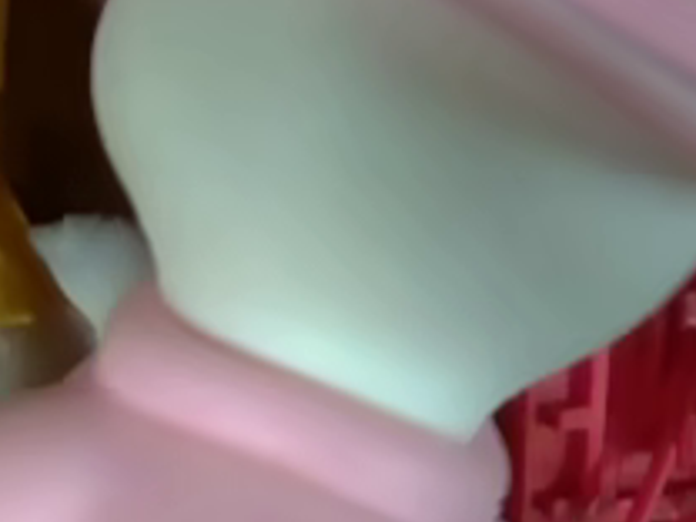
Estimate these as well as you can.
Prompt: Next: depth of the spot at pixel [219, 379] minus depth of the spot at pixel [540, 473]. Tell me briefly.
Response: That's about -1.2 inches.

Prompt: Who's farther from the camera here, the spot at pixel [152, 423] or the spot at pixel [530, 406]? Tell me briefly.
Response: The spot at pixel [530, 406], it's more distant.

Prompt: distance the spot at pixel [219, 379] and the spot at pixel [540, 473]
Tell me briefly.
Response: Close to 1.8 inches.

